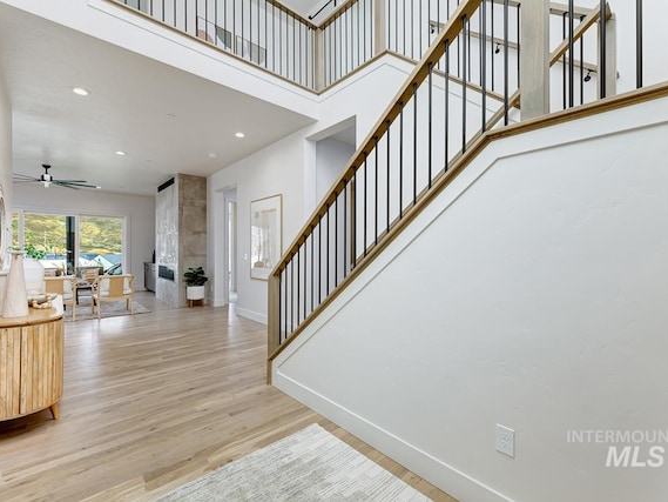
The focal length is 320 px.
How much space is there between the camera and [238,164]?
5987mm

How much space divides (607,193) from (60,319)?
126 inches

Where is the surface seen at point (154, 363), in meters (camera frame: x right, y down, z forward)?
(-1.88, 1.18, 3.35)

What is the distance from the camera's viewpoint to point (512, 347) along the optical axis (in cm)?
136

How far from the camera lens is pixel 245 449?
1.93 metres

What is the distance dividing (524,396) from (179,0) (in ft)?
21.8

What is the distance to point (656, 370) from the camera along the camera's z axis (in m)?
1.03

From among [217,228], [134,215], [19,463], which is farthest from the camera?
[134,215]

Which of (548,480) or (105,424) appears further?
(105,424)

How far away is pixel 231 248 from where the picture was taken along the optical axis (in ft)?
24.9

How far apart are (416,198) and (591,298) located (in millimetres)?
1006

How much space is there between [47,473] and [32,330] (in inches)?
33.9

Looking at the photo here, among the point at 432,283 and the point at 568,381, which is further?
the point at 432,283

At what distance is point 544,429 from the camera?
1.27m

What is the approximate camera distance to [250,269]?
5.61 m

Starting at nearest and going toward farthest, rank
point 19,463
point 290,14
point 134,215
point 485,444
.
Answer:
point 485,444 → point 19,463 → point 290,14 → point 134,215

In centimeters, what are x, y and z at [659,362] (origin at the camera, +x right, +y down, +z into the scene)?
(105, 36, 103)

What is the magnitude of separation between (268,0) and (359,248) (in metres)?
3.17

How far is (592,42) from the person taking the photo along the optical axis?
9.28ft

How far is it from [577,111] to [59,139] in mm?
6340

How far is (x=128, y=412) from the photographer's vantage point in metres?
2.38

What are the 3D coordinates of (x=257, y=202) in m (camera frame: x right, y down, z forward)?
(-1.28, -0.81, 5.39)

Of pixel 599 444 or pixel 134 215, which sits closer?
pixel 599 444
